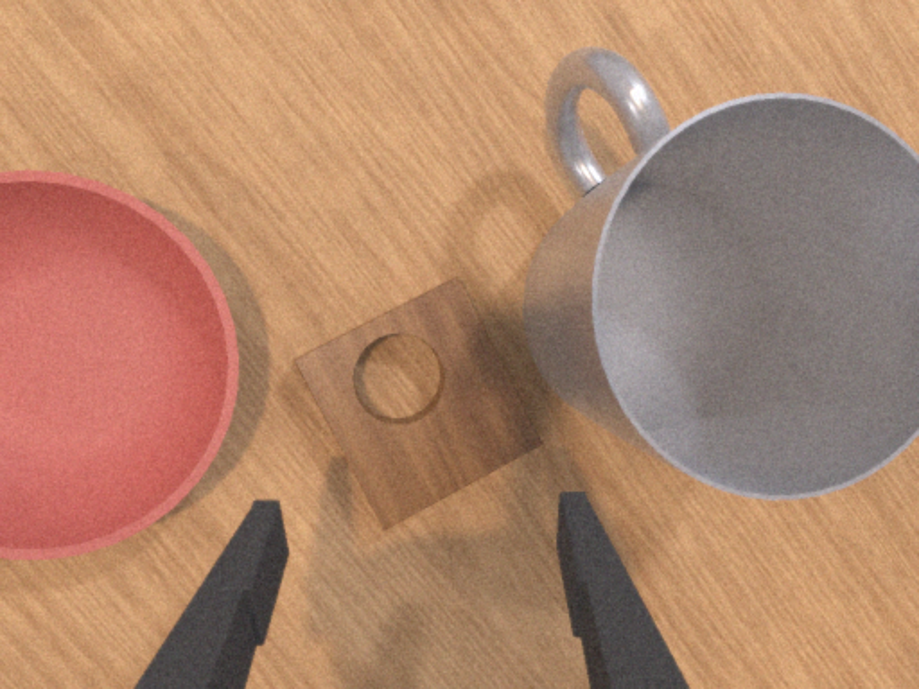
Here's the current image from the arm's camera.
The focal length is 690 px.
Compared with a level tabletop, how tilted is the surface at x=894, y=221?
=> 89 degrees
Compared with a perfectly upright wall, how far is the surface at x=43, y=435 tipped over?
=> 90 degrees
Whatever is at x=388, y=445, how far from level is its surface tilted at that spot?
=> 0 degrees
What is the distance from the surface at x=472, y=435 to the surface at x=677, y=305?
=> 83 mm
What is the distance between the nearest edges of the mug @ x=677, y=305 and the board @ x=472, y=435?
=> 11 mm
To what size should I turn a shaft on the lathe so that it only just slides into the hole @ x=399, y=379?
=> 28 mm
